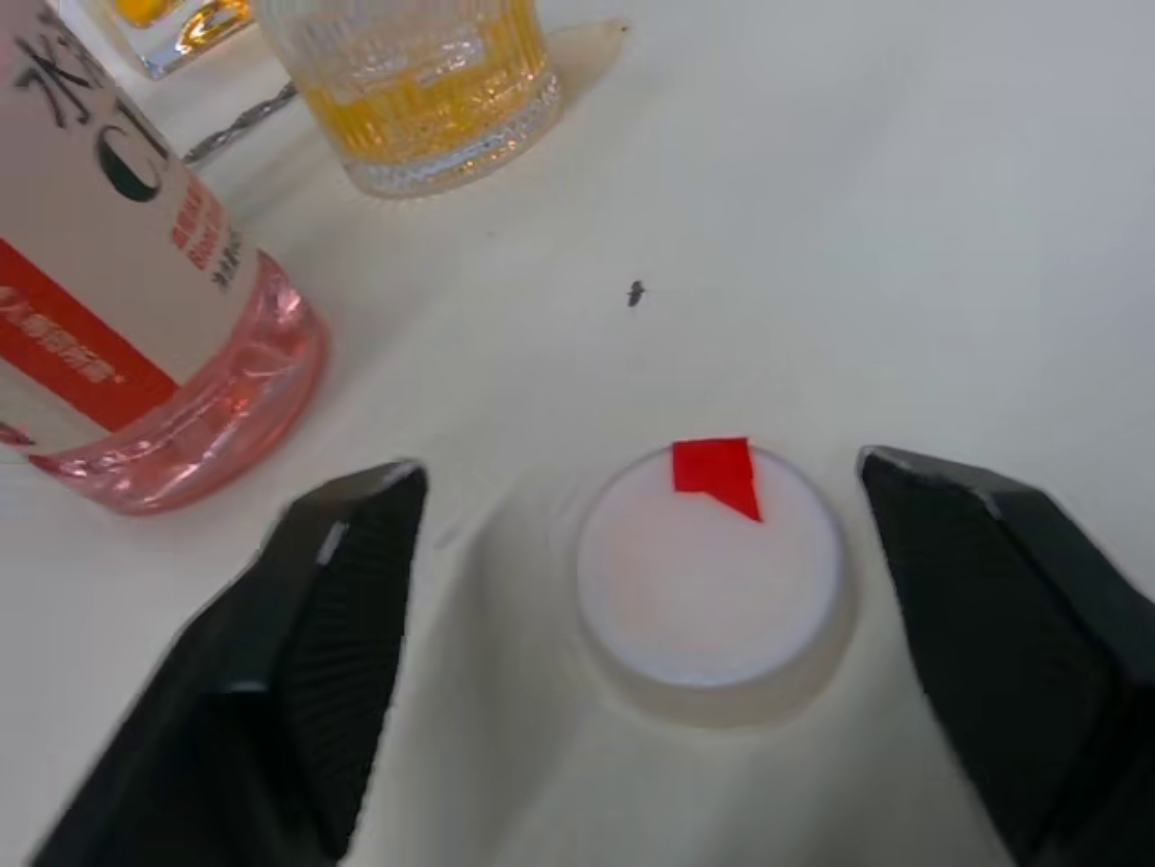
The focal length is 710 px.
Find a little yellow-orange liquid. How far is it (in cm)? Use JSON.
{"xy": [426, 109], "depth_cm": 17.7}
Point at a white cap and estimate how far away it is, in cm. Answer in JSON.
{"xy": [715, 613], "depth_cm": 9.0}
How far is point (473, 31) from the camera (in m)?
0.169
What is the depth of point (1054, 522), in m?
0.071
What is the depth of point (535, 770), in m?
0.093
